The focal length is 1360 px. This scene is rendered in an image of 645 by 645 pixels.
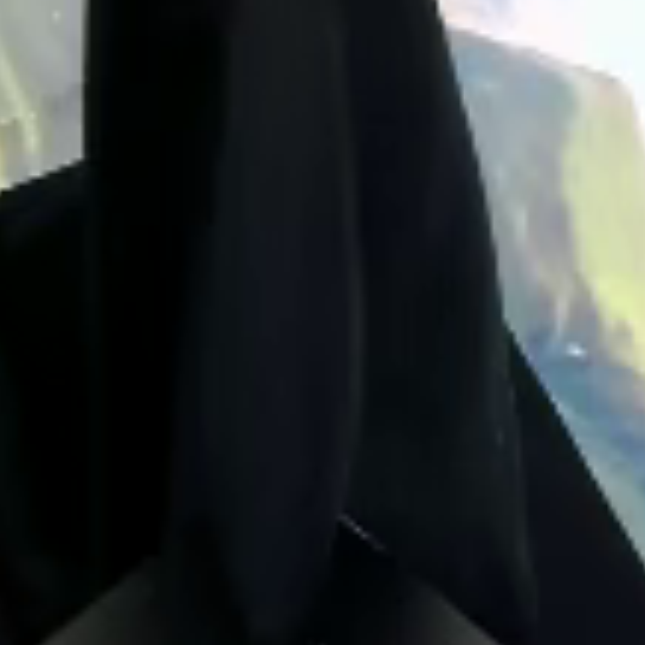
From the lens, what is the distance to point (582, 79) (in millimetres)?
544

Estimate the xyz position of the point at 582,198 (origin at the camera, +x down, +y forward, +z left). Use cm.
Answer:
(-4.6, 51.1, -9.6)

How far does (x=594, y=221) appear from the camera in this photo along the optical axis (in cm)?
50.4

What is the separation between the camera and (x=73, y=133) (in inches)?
22.26

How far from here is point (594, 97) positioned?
0.537 meters

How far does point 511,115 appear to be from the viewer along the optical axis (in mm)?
540

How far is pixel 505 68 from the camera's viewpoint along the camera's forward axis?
554mm

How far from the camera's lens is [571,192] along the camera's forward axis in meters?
0.514

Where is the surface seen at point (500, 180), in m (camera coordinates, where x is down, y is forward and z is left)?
(-0.054, 0.523, -0.067)

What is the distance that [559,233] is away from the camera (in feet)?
1.652

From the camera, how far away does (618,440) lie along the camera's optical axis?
17.89 inches

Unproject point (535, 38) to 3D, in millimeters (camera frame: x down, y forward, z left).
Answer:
(-115, 561, -86)

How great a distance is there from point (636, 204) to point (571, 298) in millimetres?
47
